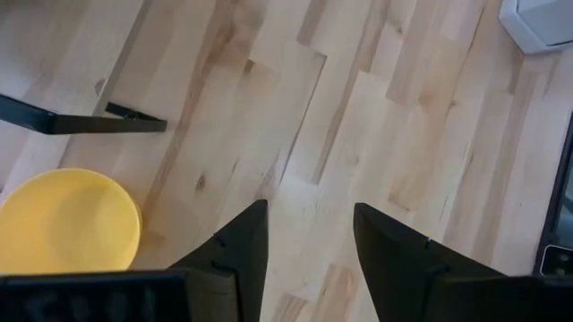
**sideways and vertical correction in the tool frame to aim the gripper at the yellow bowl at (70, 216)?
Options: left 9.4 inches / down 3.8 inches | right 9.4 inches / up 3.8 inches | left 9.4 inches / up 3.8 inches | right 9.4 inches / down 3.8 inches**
left 9.4 inches / down 3.8 inches

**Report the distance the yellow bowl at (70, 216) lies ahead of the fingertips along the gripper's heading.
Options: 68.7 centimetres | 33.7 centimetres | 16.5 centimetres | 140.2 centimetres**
16.5 centimetres

